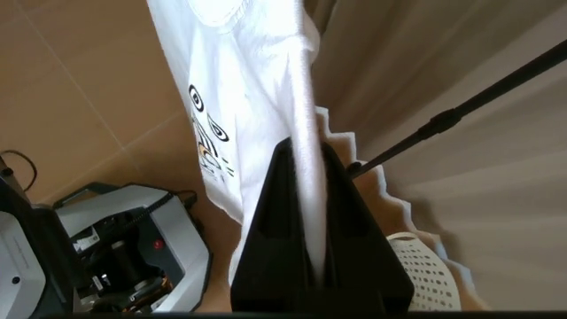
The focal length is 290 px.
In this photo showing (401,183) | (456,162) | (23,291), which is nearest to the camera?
(23,291)

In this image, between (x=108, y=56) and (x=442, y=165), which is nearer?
(x=442, y=165)

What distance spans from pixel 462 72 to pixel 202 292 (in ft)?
3.020

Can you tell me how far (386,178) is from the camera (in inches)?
49.36

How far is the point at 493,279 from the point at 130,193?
4.295ft

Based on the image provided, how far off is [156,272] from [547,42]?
1.118 m

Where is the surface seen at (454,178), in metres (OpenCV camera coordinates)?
(0.529, 0.059, 0.874)

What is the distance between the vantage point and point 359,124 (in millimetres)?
1193

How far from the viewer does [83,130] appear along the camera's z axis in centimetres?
116.7

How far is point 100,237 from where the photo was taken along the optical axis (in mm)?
895

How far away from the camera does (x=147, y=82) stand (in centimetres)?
126.4

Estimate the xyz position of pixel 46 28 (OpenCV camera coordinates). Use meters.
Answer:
(-1.064, -0.587, 1.260)

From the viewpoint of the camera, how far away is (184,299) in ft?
2.790

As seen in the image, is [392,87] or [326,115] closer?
[392,87]

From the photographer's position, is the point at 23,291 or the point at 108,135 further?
the point at 108,135

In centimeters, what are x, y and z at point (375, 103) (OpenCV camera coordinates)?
(32.7, -20.0, 101.5)

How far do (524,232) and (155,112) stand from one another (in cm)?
135.9

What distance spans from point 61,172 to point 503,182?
1.498 meters

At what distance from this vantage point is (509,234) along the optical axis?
0.820 metres

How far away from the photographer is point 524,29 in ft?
1.597

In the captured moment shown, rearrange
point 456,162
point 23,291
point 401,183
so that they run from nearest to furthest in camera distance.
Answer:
1. point 23,291
2. point 456,162
3. point 401,183

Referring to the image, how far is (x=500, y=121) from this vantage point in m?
0.670

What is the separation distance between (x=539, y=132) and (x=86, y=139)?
1.460m
